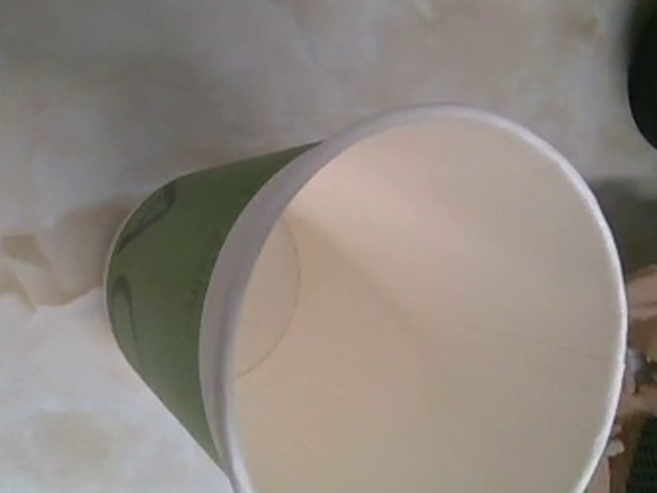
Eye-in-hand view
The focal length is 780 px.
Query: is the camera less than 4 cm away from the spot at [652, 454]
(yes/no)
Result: No
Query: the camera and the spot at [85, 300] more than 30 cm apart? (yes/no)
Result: No
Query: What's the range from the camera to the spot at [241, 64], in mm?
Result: Roughly 233 mm
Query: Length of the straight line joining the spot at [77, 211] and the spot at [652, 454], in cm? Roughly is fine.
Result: Roughly 16 cm
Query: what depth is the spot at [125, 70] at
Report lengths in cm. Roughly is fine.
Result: Roughly 21 cm
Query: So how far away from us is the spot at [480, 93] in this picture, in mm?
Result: Roughly 286 mm
